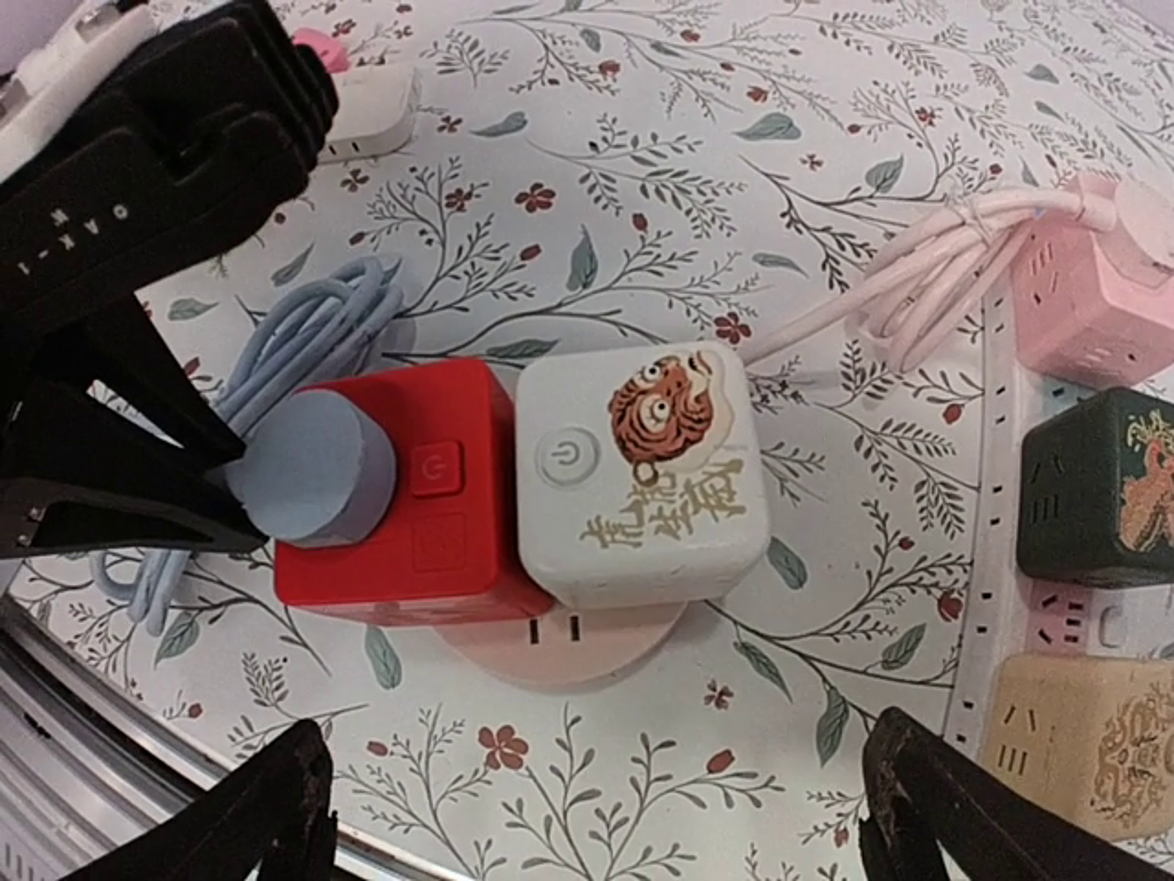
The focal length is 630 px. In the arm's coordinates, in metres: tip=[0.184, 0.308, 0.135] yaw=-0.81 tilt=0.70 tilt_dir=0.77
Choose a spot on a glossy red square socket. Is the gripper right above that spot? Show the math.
Glossy red square socket: at (437, 564)
Where the gripper would land: (598, 683)
Gap right in the image: about -0.035 m
Gap up in the image: about 0.036 m
Image right, in the arm's axes = (cos(yaw), sin(yaw)) = (cos(-0.81), sin(-0.81)) = (0.689, -0.724)
Image up, in the arm's axes = (-sin(yaw), cos(yaw)) = (0.724, 0.689)
Move = gap right * image right + gap up * image up = -0.035 * (0.689, -0.724) + 0.036 * (0.724, 0.689) = (0.002, 0.050) m
Goal = tip + move = (0.184, 0.308) + (0.002, 0.050) = (0.186, 0.358) m
Distance to move = sqrt(0.002^2 + 0.050^2) = 0.050 m
Lined up (within 0.02 m)? 0.050 >= 0.02, so no
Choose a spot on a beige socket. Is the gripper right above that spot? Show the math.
Beige socket: at (1077, 725)
Where the gripper would land: (598, 683)
Gap right in the image: about 0.137 m
Gap up in the image: about -0.021 m
Image right, in the arm's axes = (cos(yaw), sin(yaw)) = (cos(-0.81), sin(-0.81)) = (0.689, -0.724)
Image up, in the arm's axes = (-sin(yaw), cos(yaw)) = (0.724, 0.689)
Move = gap right * image right + gap up * image up = 0.137 * (0.689, -0.724) + (-0.021) * (0.724, 0.689) = (0.079, -0.114) m
Goal = tip + move = (0.184, 0.308) + (0.079, -0.114) = (0.263, 0.194) m
Distance to move = sqrt(0.079^2 + (-0.114)^2) = 0.139 m
Lined up (within 0.02 m)? 0.139 >= 0.02, so no
